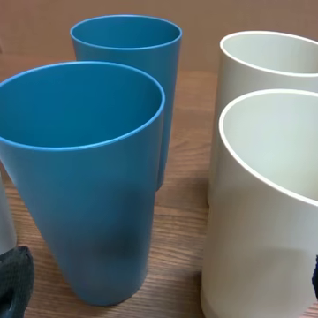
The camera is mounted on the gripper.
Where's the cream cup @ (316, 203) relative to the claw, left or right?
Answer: right
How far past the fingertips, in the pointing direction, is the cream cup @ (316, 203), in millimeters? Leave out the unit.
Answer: 11
